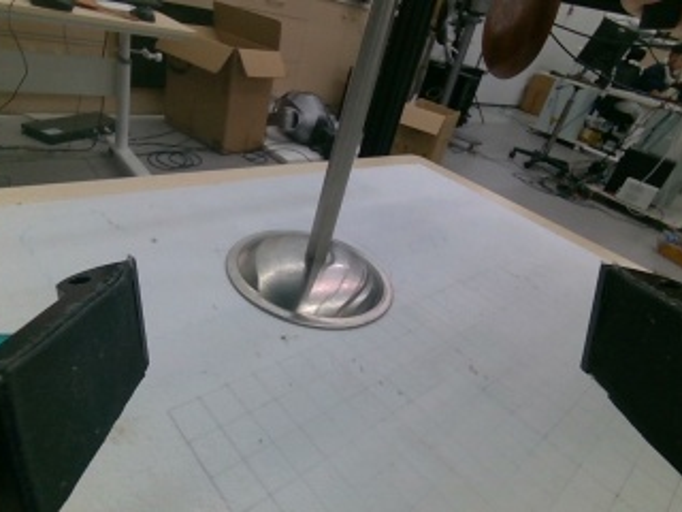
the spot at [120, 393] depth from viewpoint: 76 mm
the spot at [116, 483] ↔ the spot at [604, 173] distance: 4125 mm
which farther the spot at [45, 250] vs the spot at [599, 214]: the spot at [599, 214]
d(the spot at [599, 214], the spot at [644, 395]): 3616 mm
